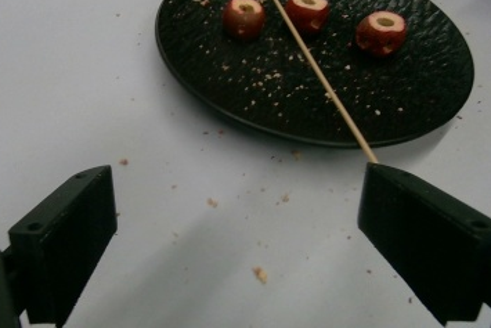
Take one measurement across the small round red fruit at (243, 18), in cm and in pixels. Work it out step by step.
True size ≈ 3.0 cm
Endpoints: (223, 11), (264, 25)
Apparent size = √((264 - 223)² + (25 - 11)²) = 43 px
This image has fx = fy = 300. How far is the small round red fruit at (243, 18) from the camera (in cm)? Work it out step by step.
Depth = focal length × true size / apparent size = 300 × 3.0 / 43 = 20.9 cm
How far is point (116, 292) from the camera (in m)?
0.13
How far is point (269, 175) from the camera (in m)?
0.17
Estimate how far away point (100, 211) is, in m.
0.09
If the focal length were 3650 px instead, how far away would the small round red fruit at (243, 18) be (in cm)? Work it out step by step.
Depth = focal length × true size / apparent size = 3650 × 3.0 / 43 = 254.7 cm
